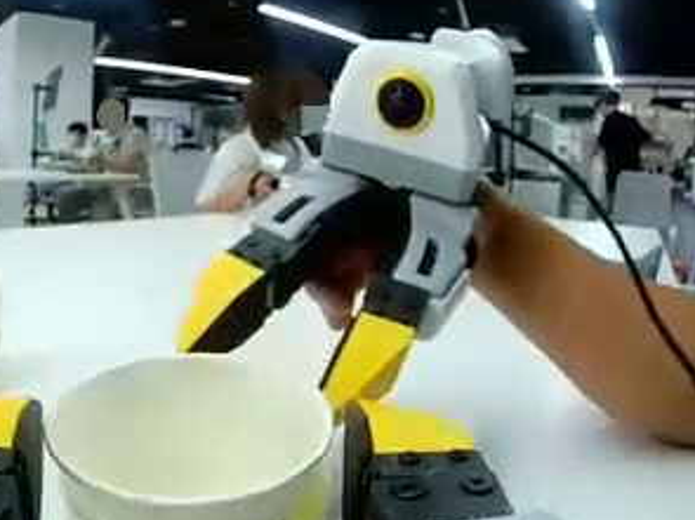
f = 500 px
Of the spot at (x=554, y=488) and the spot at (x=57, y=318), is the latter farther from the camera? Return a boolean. true
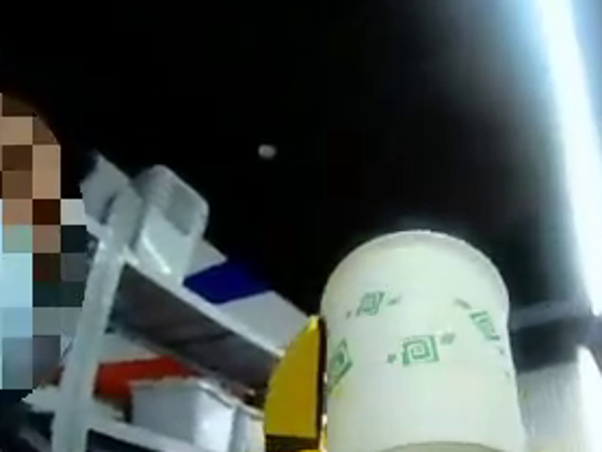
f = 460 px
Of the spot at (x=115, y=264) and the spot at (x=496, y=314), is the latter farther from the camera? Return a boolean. false
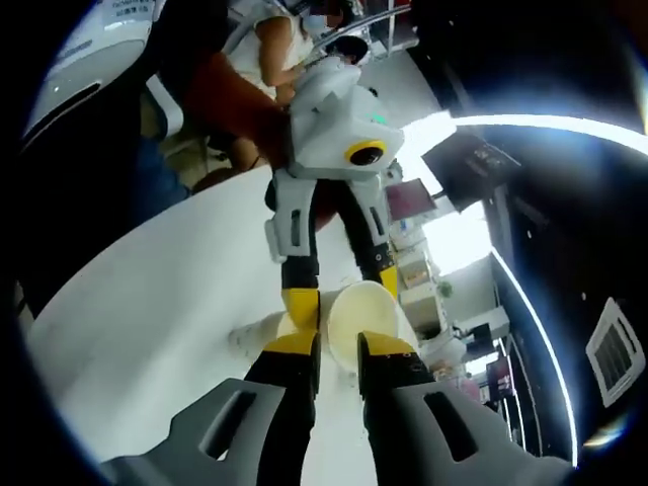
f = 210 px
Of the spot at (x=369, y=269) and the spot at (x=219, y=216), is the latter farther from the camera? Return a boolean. true
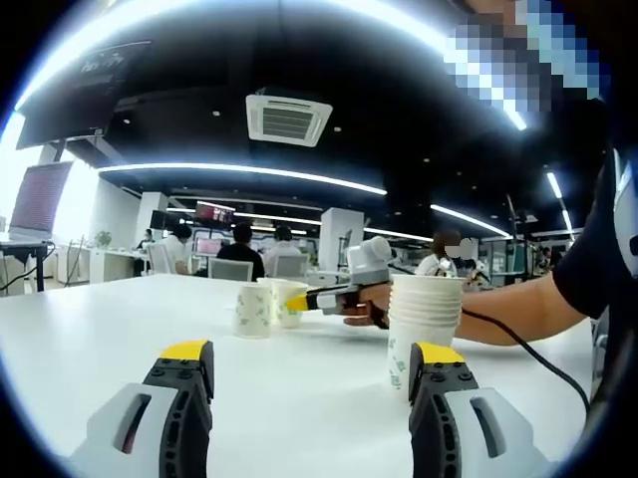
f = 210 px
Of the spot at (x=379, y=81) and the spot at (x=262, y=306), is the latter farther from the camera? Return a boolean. false
